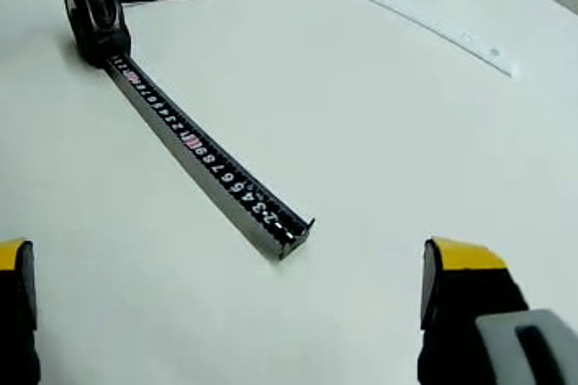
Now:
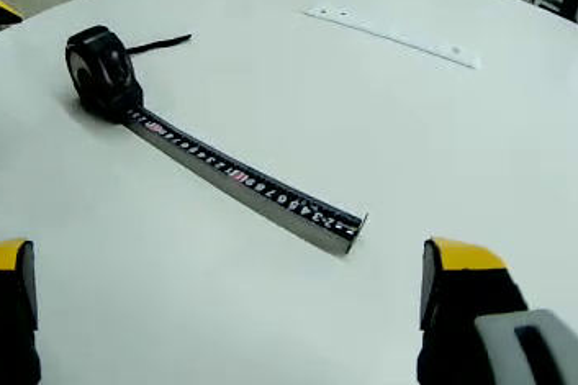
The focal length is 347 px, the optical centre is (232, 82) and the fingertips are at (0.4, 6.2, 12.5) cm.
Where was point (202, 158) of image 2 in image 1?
[163, 115]
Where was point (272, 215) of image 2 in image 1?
[214, 194]
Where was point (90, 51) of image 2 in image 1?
out of view
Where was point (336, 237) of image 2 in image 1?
[271, 238]
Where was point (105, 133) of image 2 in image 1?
[85, 75]
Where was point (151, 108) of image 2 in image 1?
[135, 57]
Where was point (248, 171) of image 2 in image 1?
[203, 138]
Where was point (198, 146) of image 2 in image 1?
[165, 102]
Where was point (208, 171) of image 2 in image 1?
[165, 130]
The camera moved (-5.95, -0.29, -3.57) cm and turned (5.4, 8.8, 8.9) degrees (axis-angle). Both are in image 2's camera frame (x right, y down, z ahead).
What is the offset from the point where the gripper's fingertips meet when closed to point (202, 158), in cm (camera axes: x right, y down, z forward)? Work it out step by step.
Match in image 1: (163, 115)
Lens distortion: small
With the camera's turn undone = (163, 115) rotated by (-5.4, -8.8, -8.9) degrees = (113, 166)
Disparity in x = 113 - 202 = -89 px
Pixels from centre = 113 - 232 = -119 px
Depth = (focal length * move right - pixels from centre * move ahead) / disparity = (347 * (-5.95) - (-119) * (-3.57)) / (-89) = (-2064.65 - 424.83) / (-89) = -2489.48 / (-89) = 28.0 cm
Right of the camera = (x - centre x) * depth / focal length = (202 - 232) * 28.0 / 347 = -2.4 cm
Down from the camera = (y - centre y) * depth / focal length = (158 - 82) * 28.0 / 347 = 6.1 cm
From the fingertips = (right, down, depth) - fingertips = (-2.4, 6.1, 28.0) - (0.4, 6.2, 12.5) = (-2.8, -0.1, 15.5) cm
Between the fingers? no
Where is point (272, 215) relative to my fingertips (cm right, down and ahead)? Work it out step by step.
Match in image 1: (214, 194)
Lens distortion: small
With the camera's turn undone = (214, 194) rotated by (-5.4, -8.8, -8.9) degrees = (180, 239)
Disparity in x = 180 - 272 = -92 px
Pixels from centre = 180 - 232 = -52 px
Depth = (focal length * move right - pixels from centre * move ahead) / disparity = (347 * (-5.95) - (-52) * (-3.57)) / (-92) = (-2064.65 - 185.64) / (-92) = -2250.29 / (-92) = 24.5 cm
Right of the camera ≈ 3.0 cm
Down from the camera ≈ 9.9 cm
From the fingertips = (right, down, depth) - fingertips = (3.0, 9.9, 24.5) - (0.4, 6.2, 12.5) = (2.6, 3.7, 12.0) cm
Between the fingers? no
